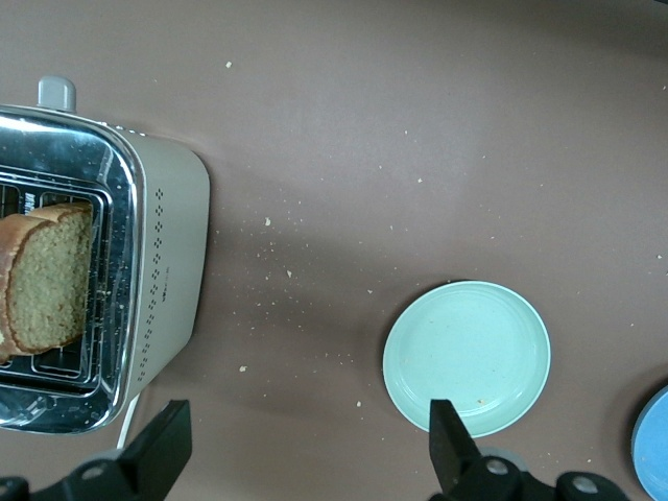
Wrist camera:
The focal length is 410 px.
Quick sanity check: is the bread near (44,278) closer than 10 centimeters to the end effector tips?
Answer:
no
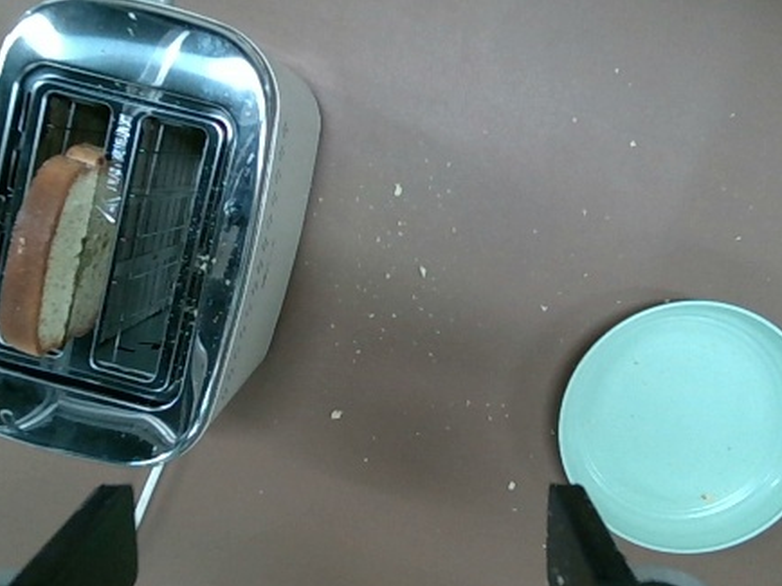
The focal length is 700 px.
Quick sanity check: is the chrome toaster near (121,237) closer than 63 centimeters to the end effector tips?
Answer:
yes
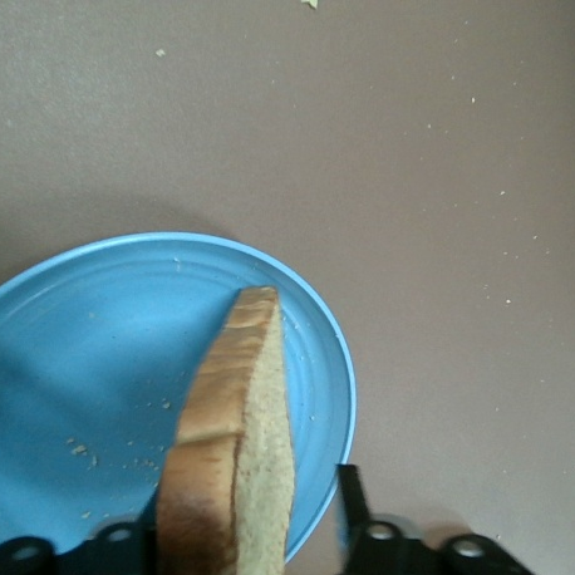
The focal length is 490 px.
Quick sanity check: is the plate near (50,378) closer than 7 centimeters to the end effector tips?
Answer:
no
